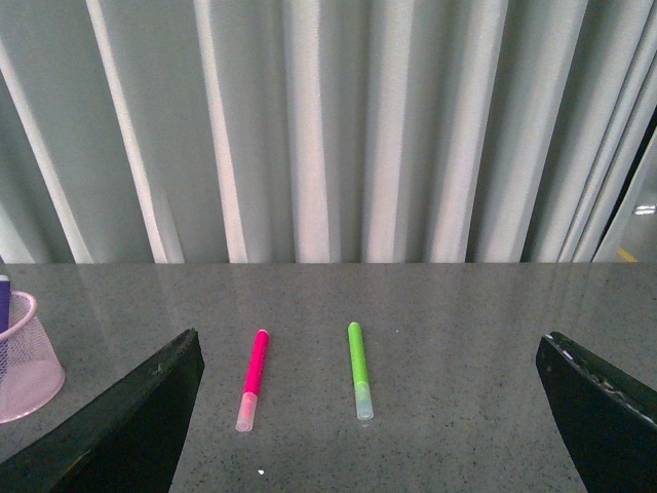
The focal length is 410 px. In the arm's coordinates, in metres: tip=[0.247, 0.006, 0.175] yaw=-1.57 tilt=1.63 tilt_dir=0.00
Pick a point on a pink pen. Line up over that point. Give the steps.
Pink pen: pixel (250, 377)
Where the gripper would land: below the image
Gap right in the image ≈ -0.099 m
Gap up in the image ≈ 0.250 m
Image right, in the arm's axes = (cos(yaw), sin(yaw)) = (cos(-1.57), sin(-1.57)) = (0.001, -1.000)
Image up, in the arm's axes = (-sin(yaw), cos(yaw)) = (1.000, 0.001)
Move = gap right * image right + gap up * image up = -0.099 * (0.001, -1.000) + 0.250 * (1.000, 0.001) = (0.250, 0.099) m
Target = tip + move = (0.247, 0.006) + (0.250, 0.099) = (0.497, 0.105) m
Length of the move = sqrt(0.250^2 + 0.099^2) = 0.269 m
Lined up before moving (within 0.02 m)? 0.269 >= 0.02, so no
